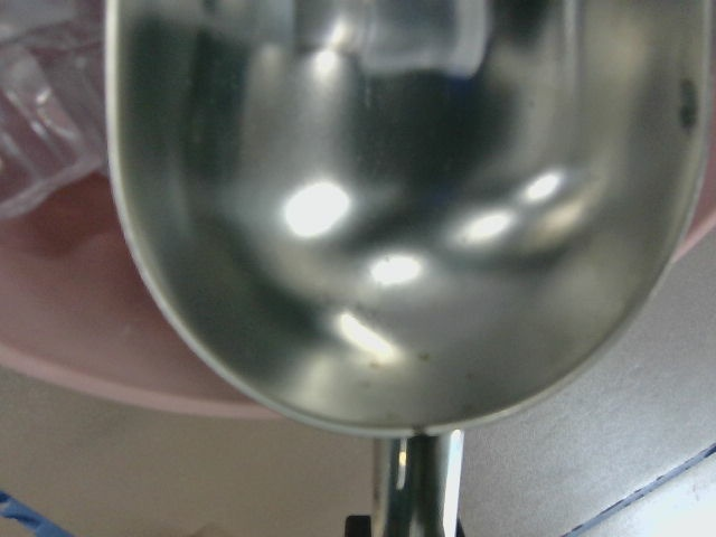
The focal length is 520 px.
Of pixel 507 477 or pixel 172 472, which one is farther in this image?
pixel 507 477

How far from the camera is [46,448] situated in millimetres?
205

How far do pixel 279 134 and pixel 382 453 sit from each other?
0.06m

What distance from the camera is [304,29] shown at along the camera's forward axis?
0.09m

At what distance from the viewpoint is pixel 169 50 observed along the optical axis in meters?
0.08

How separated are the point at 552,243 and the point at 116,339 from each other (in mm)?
86

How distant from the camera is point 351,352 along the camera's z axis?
96 millimetres

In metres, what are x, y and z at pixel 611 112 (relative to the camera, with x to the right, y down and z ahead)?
(0.048, -0.029, 0.099)

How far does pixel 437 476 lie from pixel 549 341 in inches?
1.29

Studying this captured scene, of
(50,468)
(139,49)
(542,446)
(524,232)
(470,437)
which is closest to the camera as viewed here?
(139,49)

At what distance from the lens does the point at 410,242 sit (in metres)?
0.10

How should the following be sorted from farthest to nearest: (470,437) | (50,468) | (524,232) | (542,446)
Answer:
(542,446) → (470,437) → (50,468) → (524,232)

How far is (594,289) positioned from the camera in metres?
0.10

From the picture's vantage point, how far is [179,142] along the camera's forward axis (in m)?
0.09

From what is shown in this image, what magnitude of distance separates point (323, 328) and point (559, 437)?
25.4cm

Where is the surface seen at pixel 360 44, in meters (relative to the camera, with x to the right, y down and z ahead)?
(0.000, -0.042, 0.097)

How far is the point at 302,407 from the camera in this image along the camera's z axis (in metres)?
0.09

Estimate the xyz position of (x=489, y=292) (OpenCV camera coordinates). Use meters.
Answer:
(0.026, 0.005, 0.103)

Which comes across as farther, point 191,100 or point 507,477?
point 507,477

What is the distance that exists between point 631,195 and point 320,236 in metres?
0.06

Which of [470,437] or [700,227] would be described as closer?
[700,227]

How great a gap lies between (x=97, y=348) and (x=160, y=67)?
0.05 m

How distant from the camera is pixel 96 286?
104 millimetres
